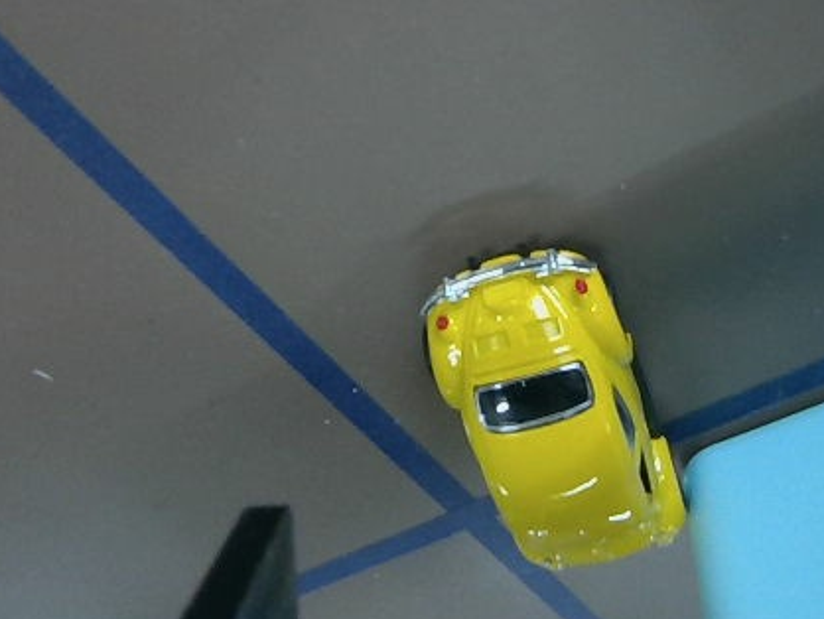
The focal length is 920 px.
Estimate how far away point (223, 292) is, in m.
0.222
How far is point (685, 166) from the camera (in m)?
0.208
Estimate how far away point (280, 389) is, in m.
0.241
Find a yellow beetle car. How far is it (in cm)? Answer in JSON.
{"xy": [531, 351], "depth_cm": 20.2}
